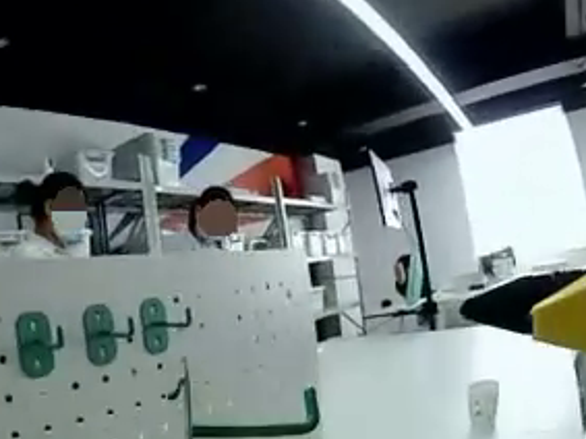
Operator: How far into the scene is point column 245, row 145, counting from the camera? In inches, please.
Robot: About 190.2 in.
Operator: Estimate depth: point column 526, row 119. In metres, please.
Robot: It's 5.193 m away.
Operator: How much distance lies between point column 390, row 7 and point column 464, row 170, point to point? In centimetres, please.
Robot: Roughly 297.7 cm.
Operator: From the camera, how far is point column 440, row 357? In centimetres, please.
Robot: Estimated at 142.0 cm.
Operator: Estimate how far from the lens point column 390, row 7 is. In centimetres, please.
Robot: Looks like 315.8 cm.
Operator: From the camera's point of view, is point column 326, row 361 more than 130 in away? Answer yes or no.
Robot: no
